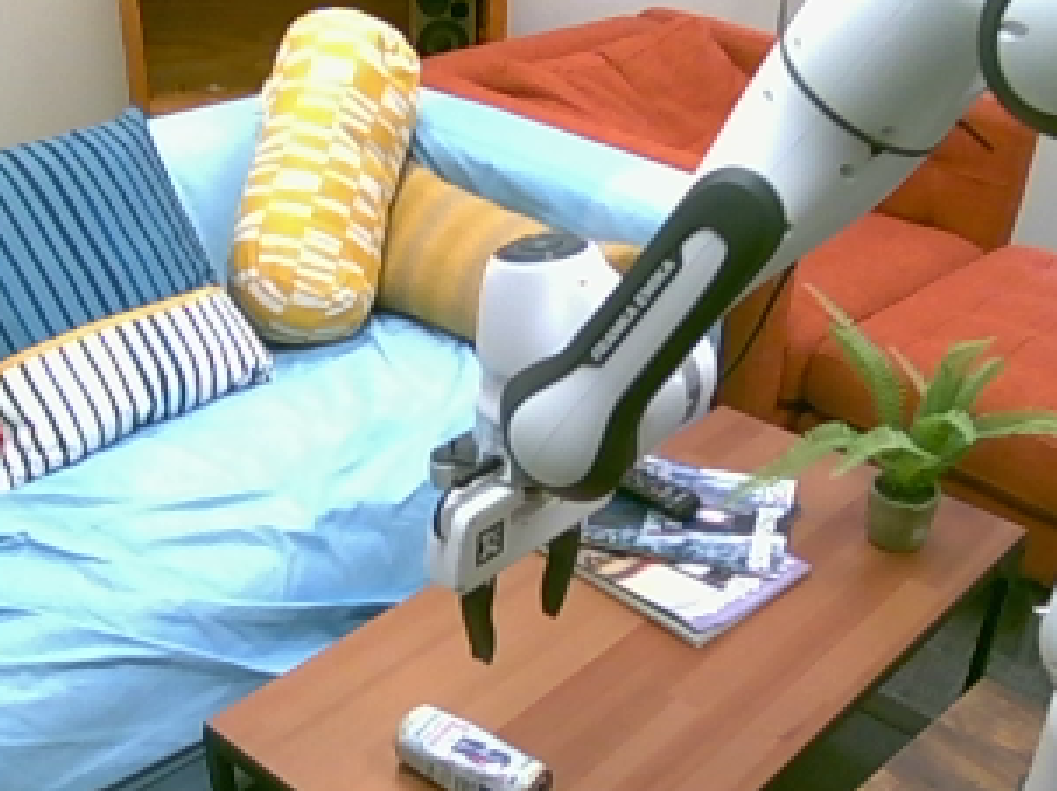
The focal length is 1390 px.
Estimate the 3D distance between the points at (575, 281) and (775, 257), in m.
0.191
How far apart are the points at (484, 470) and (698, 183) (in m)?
0.303
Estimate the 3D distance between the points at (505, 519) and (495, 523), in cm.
1.2
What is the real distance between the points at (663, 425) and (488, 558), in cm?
19.8
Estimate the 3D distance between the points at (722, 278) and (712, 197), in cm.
4.6
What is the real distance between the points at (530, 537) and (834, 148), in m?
0.418
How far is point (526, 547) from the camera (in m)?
1.097
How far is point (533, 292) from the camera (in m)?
0.959
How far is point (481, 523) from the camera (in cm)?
103.5
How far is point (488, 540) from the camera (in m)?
1.052
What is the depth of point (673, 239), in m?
0.806
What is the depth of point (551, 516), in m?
1.105
